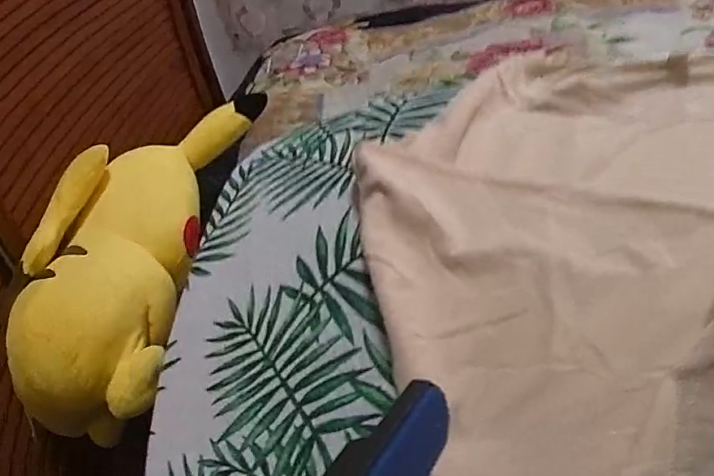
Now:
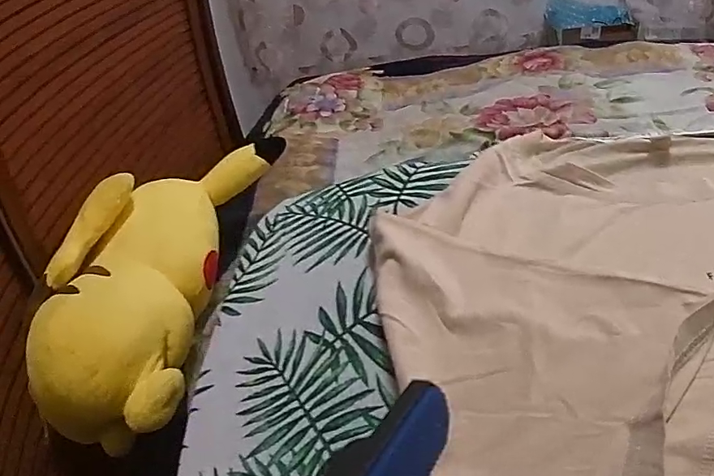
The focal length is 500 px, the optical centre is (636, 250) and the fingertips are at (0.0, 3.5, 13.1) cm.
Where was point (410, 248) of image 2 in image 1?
[400, 178]
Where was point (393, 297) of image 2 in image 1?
[382, 236]
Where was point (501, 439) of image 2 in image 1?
[522, 399]
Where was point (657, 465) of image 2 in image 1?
out of view
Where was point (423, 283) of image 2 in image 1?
[417, 217]
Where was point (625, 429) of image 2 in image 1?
[671, 380]
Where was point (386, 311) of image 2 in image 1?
[373, 254]
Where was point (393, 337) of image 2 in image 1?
[381, 284]
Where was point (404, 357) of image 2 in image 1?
[395, 305]
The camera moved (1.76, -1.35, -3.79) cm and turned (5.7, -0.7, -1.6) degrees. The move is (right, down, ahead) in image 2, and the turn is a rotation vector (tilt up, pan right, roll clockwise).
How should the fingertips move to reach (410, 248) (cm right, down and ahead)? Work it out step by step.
Same point in image 1: (400, 178)
Lens distortion: too large to triangulate
Depth ≈ 24.7 cm
Right of the camera ≈ -12.1 cm
Down from the camera ≈ -0.1 cm
Offset = (right, down, depth) − fingertips = (-12.1, -0.1, 24.7) − (0.0, 3.5, 13.1) = (-12.1, -3.6, 11.6) cm
Is that point where the fingertips would close? no
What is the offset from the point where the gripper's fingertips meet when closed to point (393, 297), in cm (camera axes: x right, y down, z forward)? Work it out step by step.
Same point in image 1: (382, 236)
Lens distortion: too large to triangulate
Depth ≈ 22.5 cm
Right of the camera ≈ -12.0 cm
Down from the camera ≈ 2.3 cm
Offset = (right, down, depth) − fingertips = (-12.0, 2.3, 22.5) − (0.0, 3.5, 13.1) = (-12.0, -1.2, 9.4) cm
Is that point where the fingertips would close? no
